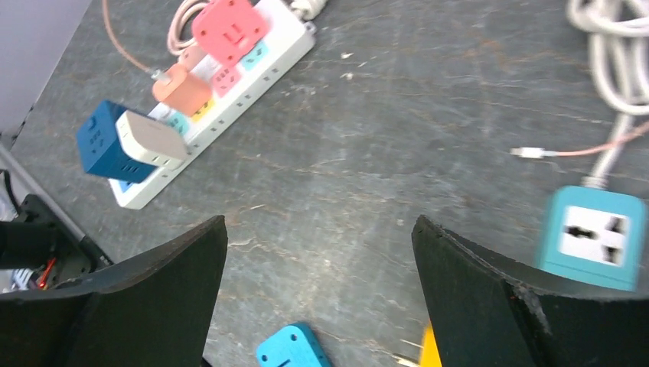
Q: How far are you from the white power strip at column 287, row 42? Measure from the fingertips. Measure in centimetres.
A: 25.7 centimetres.
Q: how much further forward from the fingertips to the teal power strip at column 593, row 236
Measure in centimetres.
A: 2.9 centimetres.
Q: need to line the fingers up with the teal power strip at column 593, row 236, which way, left or right?
A: Right.
